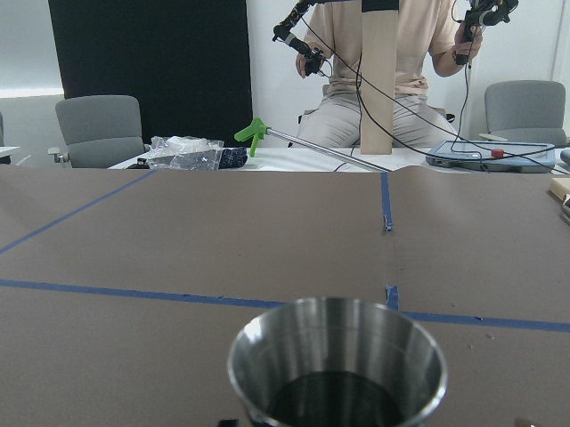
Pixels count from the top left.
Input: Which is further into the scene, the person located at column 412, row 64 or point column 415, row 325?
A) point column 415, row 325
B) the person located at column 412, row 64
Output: B) the person located at column 412, row 64
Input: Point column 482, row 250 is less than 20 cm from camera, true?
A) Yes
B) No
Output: B) No
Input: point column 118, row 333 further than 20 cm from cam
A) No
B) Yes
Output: B) Yes
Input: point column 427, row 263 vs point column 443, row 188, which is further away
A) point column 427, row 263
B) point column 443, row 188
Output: B) point column 443, row 188
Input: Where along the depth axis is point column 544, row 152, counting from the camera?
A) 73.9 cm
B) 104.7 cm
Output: B) 104.7 cm
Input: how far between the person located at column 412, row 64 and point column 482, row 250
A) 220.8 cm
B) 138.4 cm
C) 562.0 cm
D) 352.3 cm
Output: B) 138.4 cm
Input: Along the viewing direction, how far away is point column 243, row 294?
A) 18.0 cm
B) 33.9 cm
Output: B) 33.9 cm
